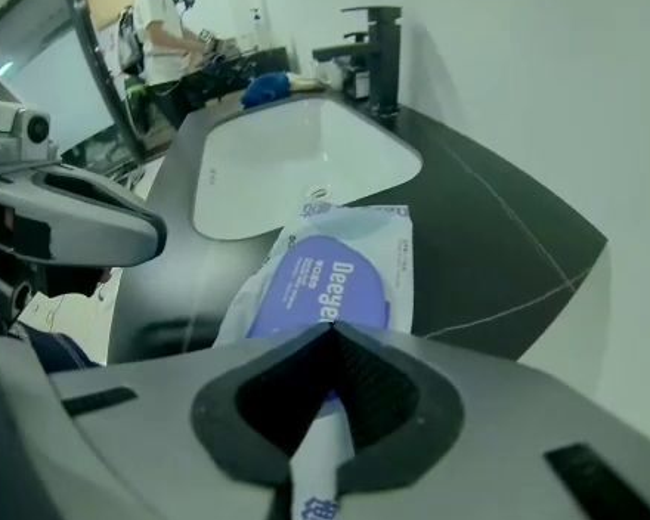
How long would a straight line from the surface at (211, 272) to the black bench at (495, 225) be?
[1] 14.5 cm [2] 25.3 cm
2
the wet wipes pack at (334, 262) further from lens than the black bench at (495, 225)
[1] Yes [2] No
2
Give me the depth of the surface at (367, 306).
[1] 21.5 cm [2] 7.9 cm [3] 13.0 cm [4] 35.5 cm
3
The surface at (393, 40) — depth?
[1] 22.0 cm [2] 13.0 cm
1
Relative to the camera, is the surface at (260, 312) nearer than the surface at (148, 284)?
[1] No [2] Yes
2
